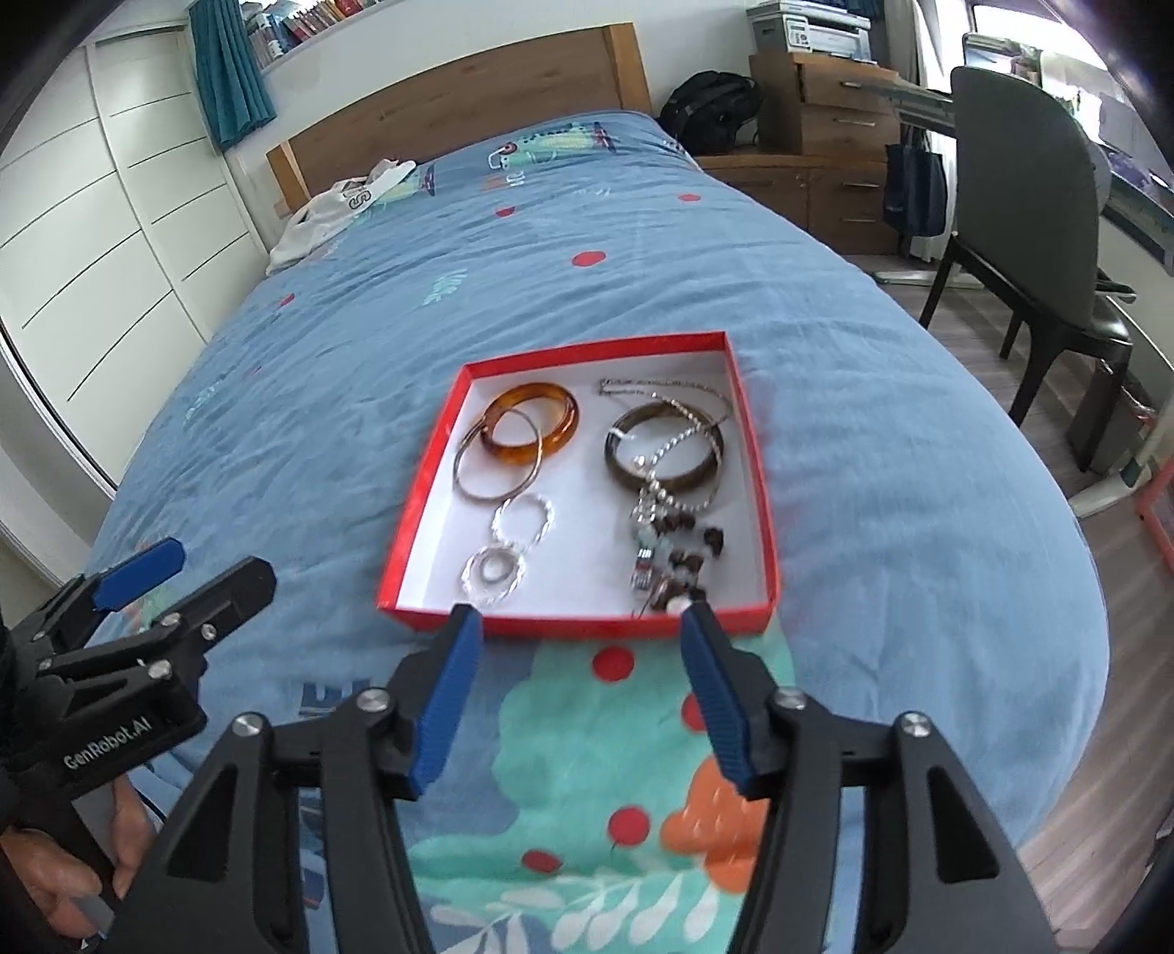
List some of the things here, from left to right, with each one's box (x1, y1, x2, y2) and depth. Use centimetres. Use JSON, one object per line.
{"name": "white cloth", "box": [266, 159, 416, 275], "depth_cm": 112.6}
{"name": "red and white box", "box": [377, 332, 781, 638], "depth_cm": 24.5}
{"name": "amber bangle", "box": [481, 382, 580, 465], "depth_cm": 30.5}
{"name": "silver chain necklace", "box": [598, 379, 733, 522], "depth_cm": 26.3}
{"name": "dark brown bangle", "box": [605, 402, 724, 494], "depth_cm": 26.1}

